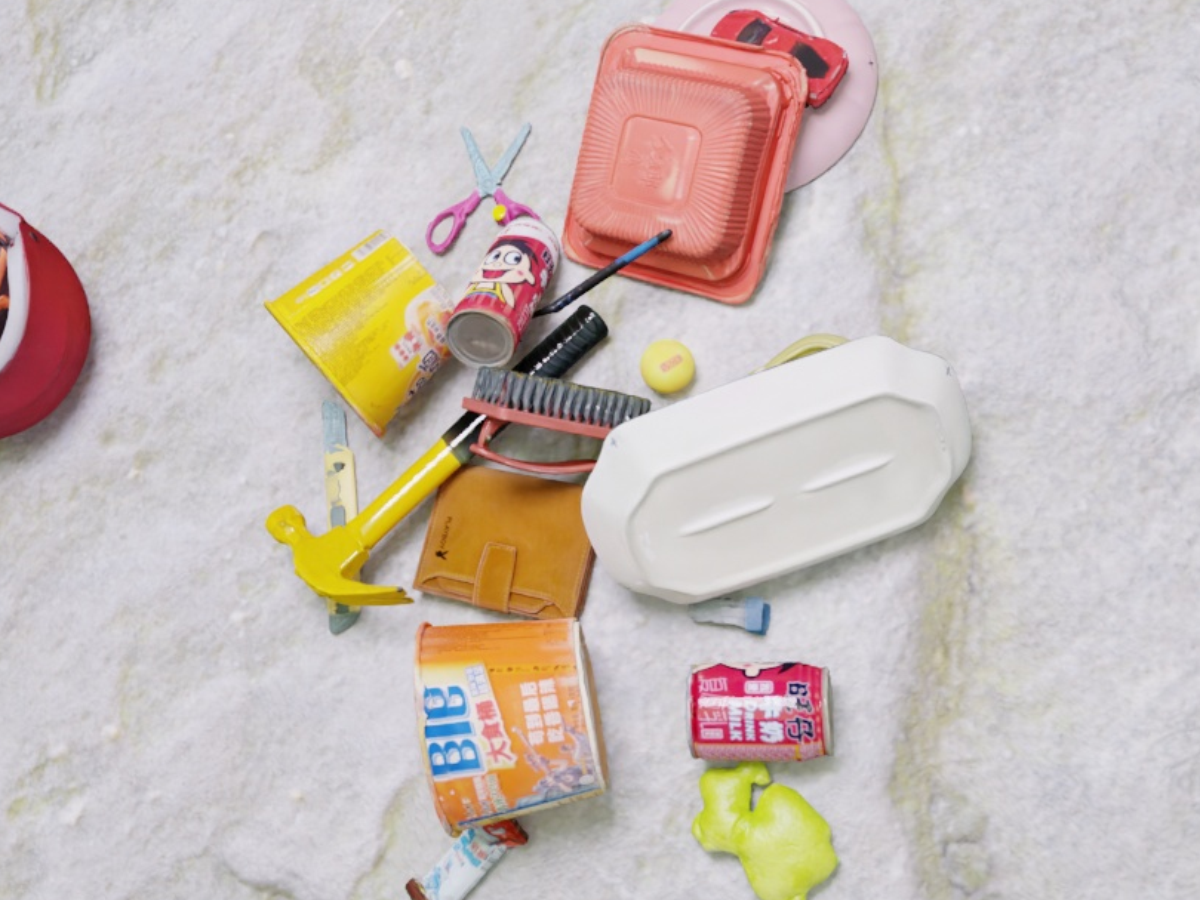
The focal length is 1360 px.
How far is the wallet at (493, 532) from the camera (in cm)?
102.4
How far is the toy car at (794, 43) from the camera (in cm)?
99.9
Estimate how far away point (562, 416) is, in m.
0.953
